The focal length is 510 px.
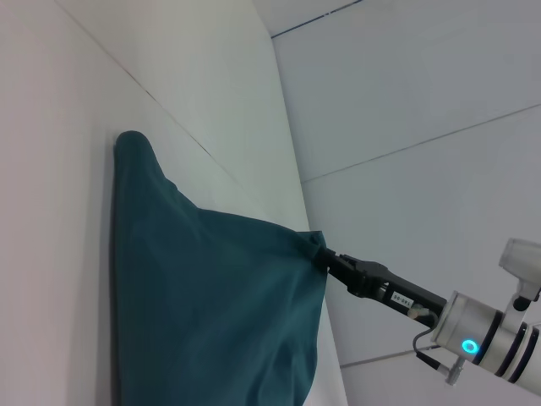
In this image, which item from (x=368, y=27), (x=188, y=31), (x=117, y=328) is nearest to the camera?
(x=117, y=328)

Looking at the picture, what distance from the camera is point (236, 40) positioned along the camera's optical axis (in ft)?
2.942

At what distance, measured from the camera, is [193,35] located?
687 mm

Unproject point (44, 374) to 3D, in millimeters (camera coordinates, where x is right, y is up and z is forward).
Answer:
(-116, -89, 274)

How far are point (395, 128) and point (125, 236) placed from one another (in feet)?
2.549

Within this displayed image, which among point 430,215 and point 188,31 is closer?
point 188,31

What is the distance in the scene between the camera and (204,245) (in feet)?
1.513

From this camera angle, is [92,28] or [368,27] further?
[368,27]

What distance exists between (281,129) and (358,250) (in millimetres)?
287

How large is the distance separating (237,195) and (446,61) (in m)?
0.608

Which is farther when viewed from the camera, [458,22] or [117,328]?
[458,22]

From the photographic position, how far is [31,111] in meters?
0.328

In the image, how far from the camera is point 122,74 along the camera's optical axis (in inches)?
18.11

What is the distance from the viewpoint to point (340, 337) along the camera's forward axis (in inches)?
37.57

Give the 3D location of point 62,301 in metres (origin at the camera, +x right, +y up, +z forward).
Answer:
(-0.118, -0.056, 0.303)

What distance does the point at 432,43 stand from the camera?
3.462 feet

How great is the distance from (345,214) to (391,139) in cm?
17.6

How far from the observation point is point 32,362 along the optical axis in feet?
0.882

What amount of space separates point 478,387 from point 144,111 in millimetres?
700

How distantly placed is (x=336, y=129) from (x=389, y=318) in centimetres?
40.3

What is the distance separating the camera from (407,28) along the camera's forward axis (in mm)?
1087

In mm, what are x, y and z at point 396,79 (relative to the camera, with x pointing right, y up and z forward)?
(271, 260, 1065)

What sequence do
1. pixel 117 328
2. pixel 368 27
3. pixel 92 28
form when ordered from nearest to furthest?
1. pixel 117 328
2. pixel 92 28
3. pixel 368 27
